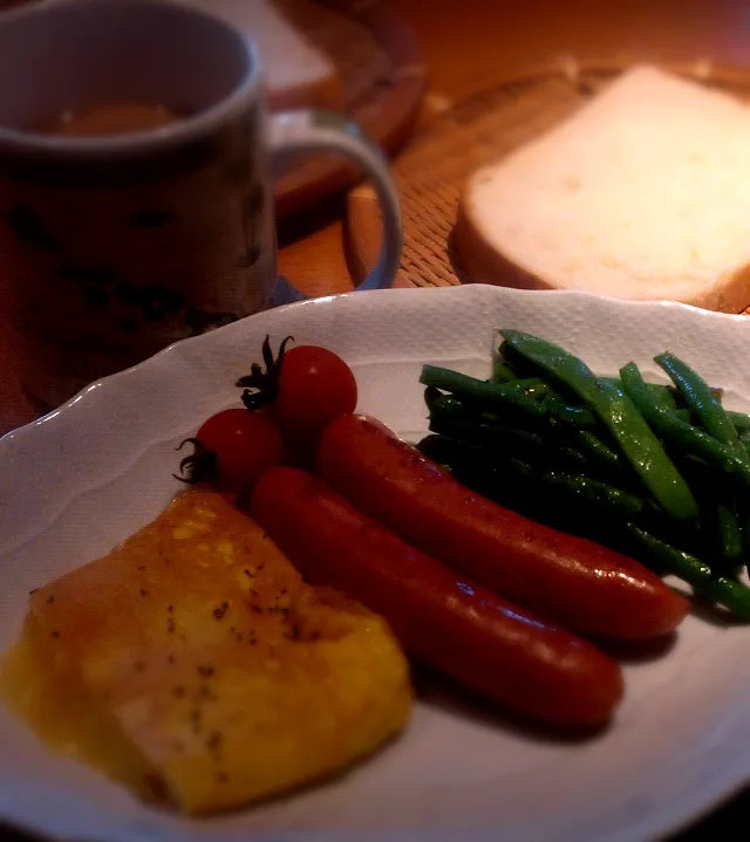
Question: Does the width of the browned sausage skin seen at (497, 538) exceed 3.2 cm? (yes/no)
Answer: no

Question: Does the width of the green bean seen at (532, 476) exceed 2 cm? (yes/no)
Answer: no

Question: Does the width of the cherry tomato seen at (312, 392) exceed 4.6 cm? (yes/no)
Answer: no

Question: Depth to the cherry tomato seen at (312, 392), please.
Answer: 35.1 cm

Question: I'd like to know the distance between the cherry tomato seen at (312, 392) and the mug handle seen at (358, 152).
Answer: 6.7 cm

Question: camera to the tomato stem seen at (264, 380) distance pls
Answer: 35.6 cm

